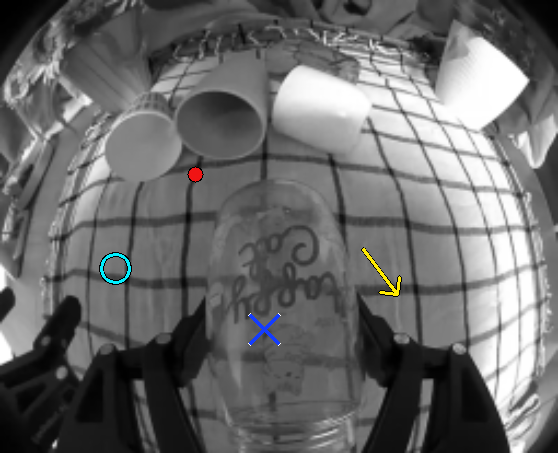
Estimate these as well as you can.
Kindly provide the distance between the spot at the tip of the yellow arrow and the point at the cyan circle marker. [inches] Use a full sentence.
The Euclidean distance from the spot at the tip of the yellow arrow to the point at the cyan circle marker measures 9.3 inches.
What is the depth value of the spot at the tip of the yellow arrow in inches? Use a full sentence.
Relative to the camera, the spot at the tip of the yellow arrow sits at a depth of 5.5 inches.
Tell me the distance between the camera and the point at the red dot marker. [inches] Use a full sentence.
Relative to the camera, the point at the red dot marker sits at a depth of 6.9 inches.
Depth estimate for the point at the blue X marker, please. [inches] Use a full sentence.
Seen from the camera, the point at the blue X marker lies at a depth of 2.5 inches.
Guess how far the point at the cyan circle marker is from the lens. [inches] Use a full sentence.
The distance from the camera to the point at the cyan circle marker is 5.9 inches.
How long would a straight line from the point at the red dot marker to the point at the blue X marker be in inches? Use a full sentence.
Between the point at the red dot marker and the point at the blue X marker, the distance is 6.2 inches.
